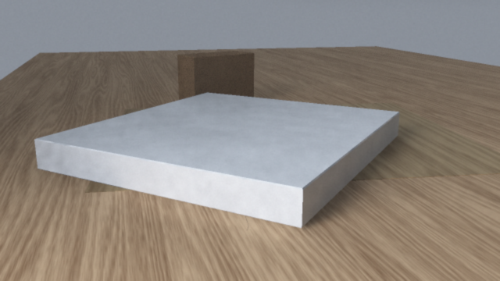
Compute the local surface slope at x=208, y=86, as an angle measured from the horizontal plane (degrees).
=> about 90°
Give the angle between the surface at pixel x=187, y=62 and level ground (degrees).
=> about 90°
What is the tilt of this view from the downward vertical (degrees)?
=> about 75°
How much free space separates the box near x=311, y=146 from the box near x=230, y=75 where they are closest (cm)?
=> about 1.1 cm
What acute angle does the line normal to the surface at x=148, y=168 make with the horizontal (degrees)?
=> about 0°
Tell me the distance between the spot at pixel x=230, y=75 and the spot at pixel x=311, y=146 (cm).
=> about 27.3 cm
